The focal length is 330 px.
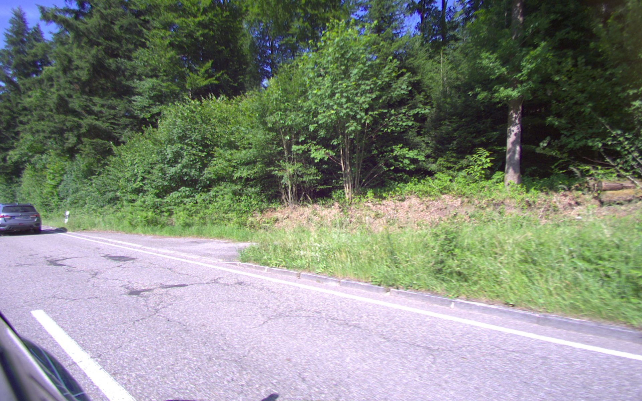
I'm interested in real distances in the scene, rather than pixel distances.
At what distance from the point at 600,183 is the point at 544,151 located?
265 centimetres

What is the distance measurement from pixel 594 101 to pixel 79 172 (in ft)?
129

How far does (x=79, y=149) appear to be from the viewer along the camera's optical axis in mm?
24230

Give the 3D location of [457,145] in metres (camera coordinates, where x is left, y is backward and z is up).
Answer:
(-6.47, -15.25, 2.42)

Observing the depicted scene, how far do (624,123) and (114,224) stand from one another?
22756 millimetres

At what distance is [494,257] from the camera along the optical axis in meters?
5.12

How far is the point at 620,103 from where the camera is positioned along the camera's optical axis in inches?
427

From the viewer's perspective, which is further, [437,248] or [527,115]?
[527,115]

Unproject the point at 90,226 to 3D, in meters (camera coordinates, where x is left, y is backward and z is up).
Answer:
(12.84, -18.98, -1.47)

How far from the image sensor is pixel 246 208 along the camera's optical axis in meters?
16.6

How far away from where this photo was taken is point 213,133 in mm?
19176

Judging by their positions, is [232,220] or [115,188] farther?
[115,188]

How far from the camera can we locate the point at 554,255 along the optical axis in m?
4.39

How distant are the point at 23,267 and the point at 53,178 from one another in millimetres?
32501

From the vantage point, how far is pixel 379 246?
21.1 feet

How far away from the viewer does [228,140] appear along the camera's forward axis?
19179mm

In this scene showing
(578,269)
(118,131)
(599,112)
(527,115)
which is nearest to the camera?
(578,269)

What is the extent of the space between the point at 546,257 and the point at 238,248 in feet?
27.9

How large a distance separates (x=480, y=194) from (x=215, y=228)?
34.9 feet

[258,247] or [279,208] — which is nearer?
[258,247]

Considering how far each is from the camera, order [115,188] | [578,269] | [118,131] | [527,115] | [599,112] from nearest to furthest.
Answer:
[578,269]
[599,112]
[527,115]
[115,188]
[118,131]

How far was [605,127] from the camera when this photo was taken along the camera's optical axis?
11.1 metres

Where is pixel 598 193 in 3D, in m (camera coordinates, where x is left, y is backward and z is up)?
(-9.07, -10.73, 0.18)
